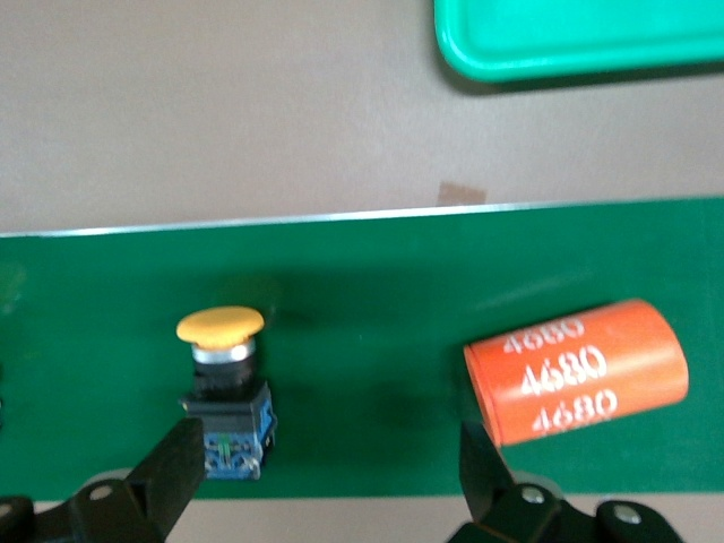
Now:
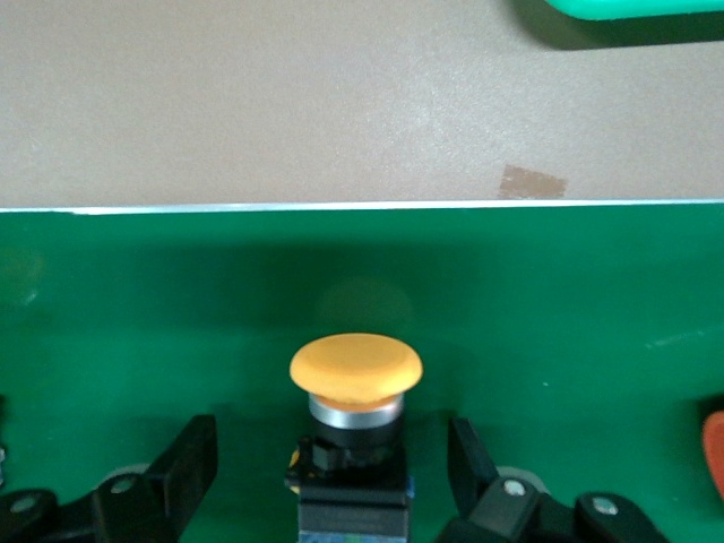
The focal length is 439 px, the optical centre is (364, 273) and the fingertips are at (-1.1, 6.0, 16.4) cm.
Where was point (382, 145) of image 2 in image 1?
[349, 171]
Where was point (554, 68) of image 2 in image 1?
[472, 111]
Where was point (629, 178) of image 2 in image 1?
[533, 188]
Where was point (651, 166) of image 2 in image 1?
[548, 179]
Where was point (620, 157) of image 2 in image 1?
[525, 173]
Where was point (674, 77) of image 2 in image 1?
[559, 115]
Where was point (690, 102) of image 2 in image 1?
[573, 132]
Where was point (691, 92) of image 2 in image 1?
[573, 125]
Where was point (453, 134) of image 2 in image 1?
[400, 160]
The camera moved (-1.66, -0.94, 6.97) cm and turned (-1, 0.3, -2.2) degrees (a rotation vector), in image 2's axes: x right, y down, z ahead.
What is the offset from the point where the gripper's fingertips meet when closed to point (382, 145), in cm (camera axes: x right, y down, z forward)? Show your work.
In image 1: (349, 171)
Lens distortion: small
With the camera's turn undone = (349, 171) rotated by (1, -0.3, 2.2) degrees = (351, 162)
Disparity in x = 351 - 382 = -31 px
Pixels from centre = 351 - 364 = -13 px
Depth = (focal length * move right - pixels from centre * move ahead) / disparity = (439 * (-1.66) - (-13) * 6.97) / (-31) = (-728.74 - (-90.61)) / (-31) = -638.13 / (-31) = 20.6 cm
Right of the camera = (x - centre x) * depth / focal length = (382 - 364) * 20.6 / 439 = 0.8 cm
Down from the camera = (y - centre y) * depth / focal length = (145 - 273) * 20.6 / 439 = -6.0 cm
Offset = (right, down, depth) - fingertips = (0.8, -6.0, 20.6) - (-1.1, 6.0, 16.4) = (1.9, -12.0, 4.2) cm
Between the fingers? no
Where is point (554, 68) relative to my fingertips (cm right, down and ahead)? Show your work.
In image 1: (472, 111)
Lens distortion: small
With the camera's turn undone = (472, 111) rotated by (1, -0.3, 2.2) degrees = (477, 107)
Disparity in x = 477 - 554 = -77 px
Pixels from centre = 477 - 364 = 113 px
Depth = (focal length * move right - pixels from centre * move ahead) / disparity = (439 * (-1.66) - 113 * 6.97) / (-77) = (-728.74 - 787.61) / (-77) = -1516.35 / (-77) = 19.7 cm
Right of the camera = (x - centre x) * depth / focal length = (554 - 364) * 19.7 / 439 = 8.5 cm
Down from the camera = (y - centre y) * depth / focal length = (68 - 273) * 19.7 / 439 = -9.2 cm
Offset = (right, down, depth) - fingertips = (8.5, -9.2, 19.7) - (-1.1, 6.0, 16.4) = (9.6, -15.2, 3.3) cm
Between the fingers? no
